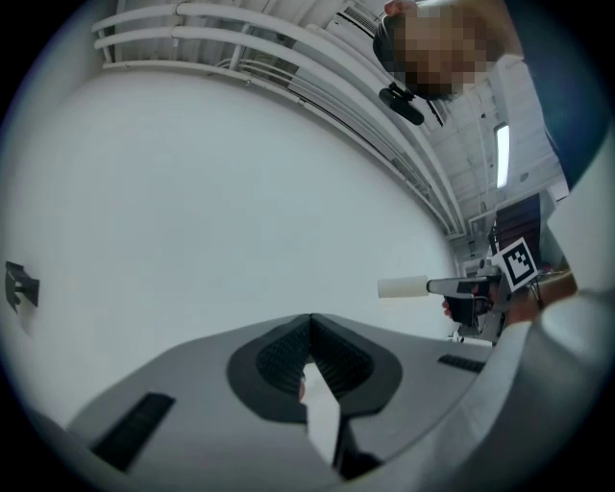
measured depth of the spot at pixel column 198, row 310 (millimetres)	305
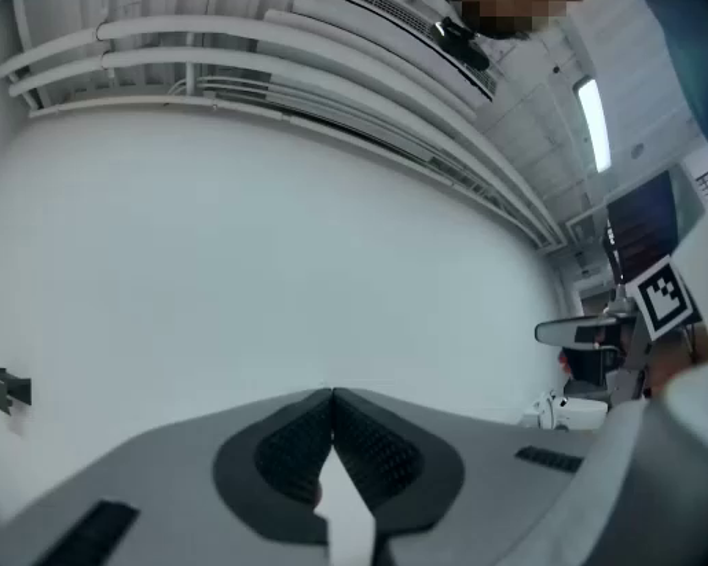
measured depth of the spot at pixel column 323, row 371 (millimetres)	637
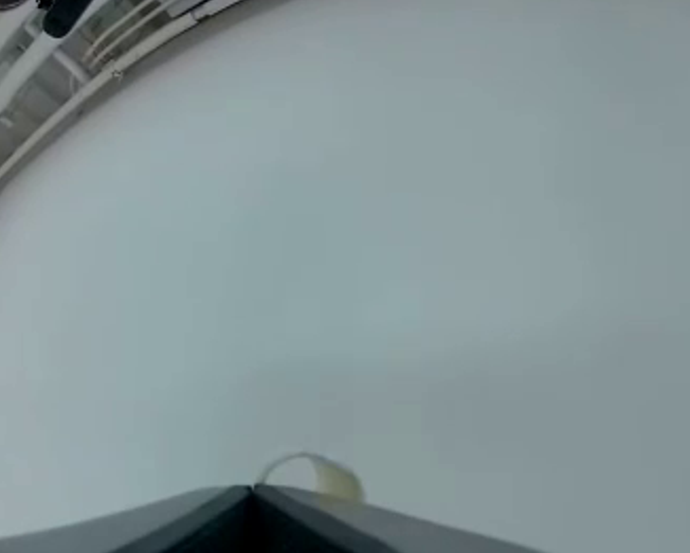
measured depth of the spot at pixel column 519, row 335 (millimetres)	312
